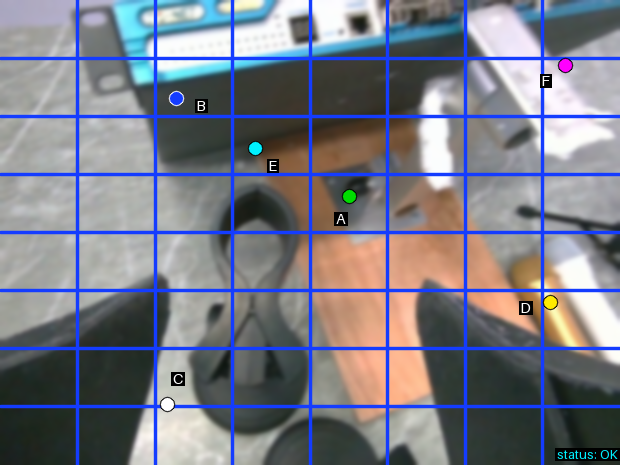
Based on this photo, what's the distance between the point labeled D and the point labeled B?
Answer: about 41.7 cm
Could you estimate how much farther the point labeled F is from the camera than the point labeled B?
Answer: about 45.1 cm
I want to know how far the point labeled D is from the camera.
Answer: about 44.1 cm
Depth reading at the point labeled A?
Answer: about 49.4 cm
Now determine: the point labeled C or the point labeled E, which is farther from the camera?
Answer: the point labeled E
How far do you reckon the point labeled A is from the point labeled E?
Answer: about 13.1 cm
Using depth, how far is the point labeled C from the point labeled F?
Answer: about 78.0 cm
